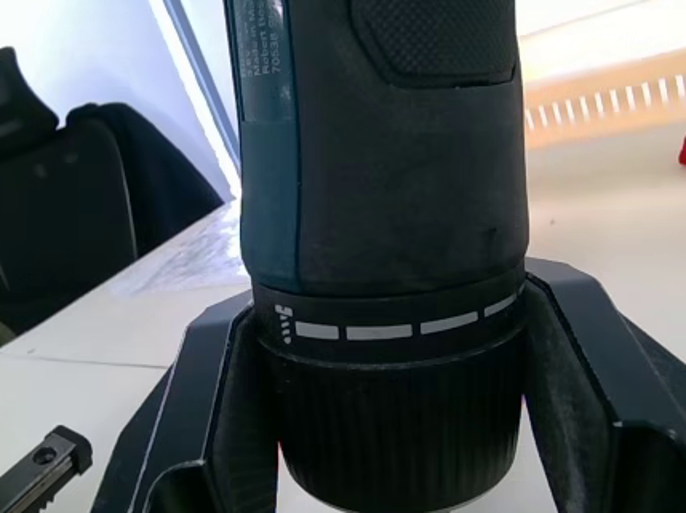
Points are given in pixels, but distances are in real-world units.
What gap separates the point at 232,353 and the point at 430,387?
0.024 meters

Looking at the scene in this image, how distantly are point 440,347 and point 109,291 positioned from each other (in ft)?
2.091

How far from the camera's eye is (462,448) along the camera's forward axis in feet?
0.262

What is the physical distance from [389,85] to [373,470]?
48 mm

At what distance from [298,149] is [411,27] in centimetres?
1.8

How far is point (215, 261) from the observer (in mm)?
648

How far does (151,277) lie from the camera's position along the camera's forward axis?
0.660 m

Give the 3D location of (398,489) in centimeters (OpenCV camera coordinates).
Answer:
(0.7, 3.0, 8.0)

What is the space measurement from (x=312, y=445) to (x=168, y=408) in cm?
2.3

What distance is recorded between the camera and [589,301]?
0.075 m

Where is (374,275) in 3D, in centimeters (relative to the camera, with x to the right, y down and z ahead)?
(0.4, 0.2, 7.2)

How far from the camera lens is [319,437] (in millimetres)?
81

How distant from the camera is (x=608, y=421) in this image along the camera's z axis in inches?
2.39

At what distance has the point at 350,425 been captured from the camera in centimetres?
7.8

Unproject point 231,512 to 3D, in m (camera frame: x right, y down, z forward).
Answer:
(-0.012, 0.027, 0.064)

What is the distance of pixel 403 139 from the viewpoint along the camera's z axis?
2.73 inches

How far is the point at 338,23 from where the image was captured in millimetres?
67

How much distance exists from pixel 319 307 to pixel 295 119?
22 millimetres
